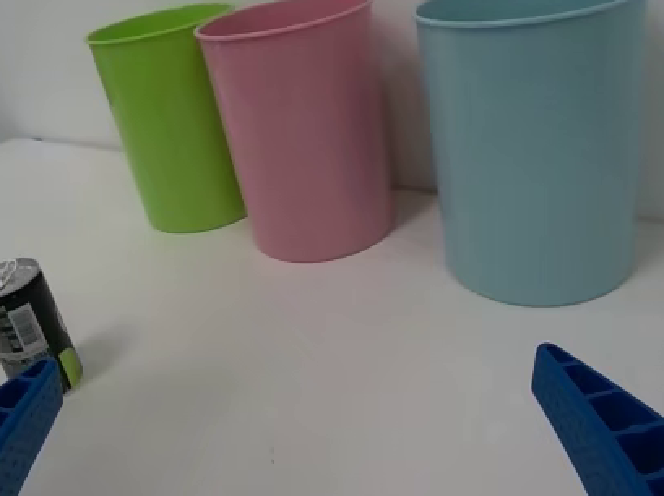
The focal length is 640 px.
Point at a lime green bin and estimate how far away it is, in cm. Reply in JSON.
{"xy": [161, 96], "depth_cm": 63.8}
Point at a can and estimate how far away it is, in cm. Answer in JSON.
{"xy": [17, 308], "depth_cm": 45.5}
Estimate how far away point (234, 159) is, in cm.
61.2
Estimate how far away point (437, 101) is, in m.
0.47
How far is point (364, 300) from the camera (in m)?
0.54
